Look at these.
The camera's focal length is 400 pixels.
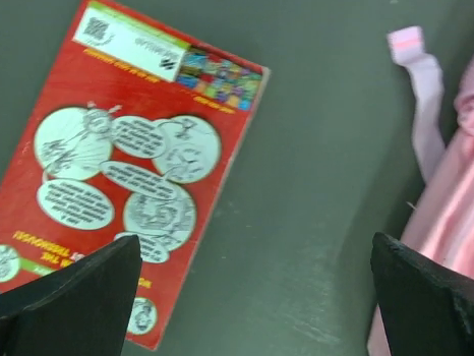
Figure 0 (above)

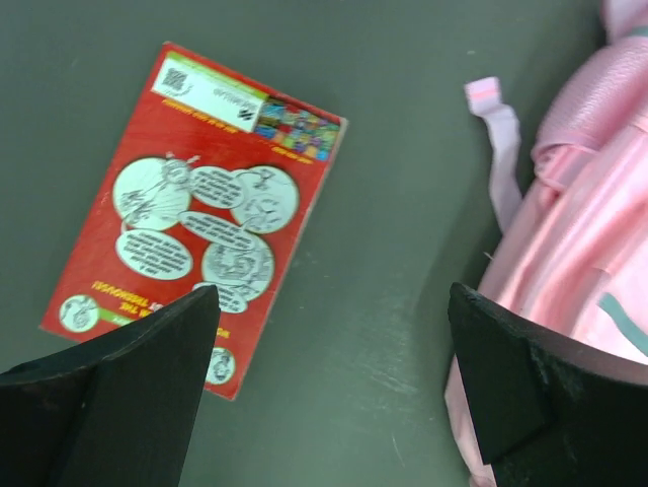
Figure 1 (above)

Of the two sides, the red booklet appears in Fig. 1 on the left.
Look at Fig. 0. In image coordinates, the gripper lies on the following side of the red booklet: right.
